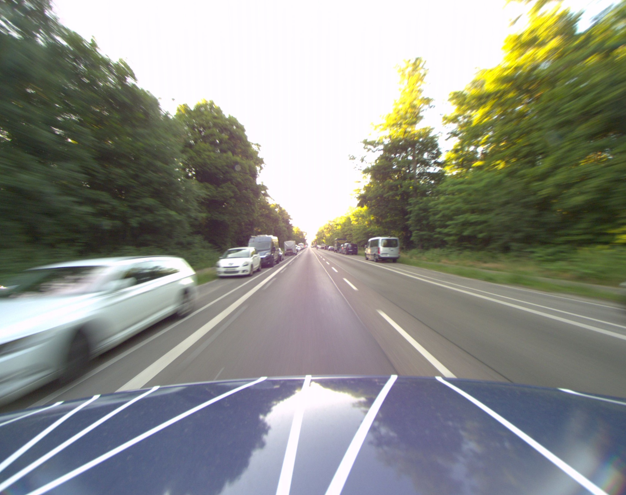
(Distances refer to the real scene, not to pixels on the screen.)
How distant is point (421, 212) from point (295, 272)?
18516 mm

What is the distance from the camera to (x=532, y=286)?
10523mm

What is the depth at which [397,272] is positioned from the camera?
50.6ft

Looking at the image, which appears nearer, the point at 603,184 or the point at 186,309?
the point at 186,309

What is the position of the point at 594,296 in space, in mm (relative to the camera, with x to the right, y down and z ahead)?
(9226, 1613, 8464)

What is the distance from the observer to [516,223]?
1453cm

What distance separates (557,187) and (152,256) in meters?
23.3

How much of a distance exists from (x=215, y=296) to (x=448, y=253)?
23098 mm

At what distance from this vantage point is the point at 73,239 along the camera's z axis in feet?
43.4

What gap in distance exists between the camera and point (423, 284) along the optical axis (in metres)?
11.0

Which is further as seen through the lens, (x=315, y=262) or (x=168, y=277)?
(x=315, y=262)

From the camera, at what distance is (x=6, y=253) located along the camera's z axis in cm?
871

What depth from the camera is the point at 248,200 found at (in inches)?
1176

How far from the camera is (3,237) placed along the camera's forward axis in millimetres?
9011

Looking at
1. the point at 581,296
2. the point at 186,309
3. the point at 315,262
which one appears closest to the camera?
the point at 186,309

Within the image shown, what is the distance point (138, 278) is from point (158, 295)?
1.59 ft

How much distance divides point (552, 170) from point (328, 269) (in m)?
13.6

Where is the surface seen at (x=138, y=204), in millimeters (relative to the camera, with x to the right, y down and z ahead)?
(-10603, -2582, 15200)

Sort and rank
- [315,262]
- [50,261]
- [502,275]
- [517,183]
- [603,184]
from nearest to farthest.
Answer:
[50,261] < [603,184] < [502,275] < [517,183] < [315,262]

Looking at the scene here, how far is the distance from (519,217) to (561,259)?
2835 mm

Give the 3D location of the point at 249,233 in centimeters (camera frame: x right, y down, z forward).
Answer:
(-1071, -237, 4212)

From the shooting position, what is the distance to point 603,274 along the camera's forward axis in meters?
10.6
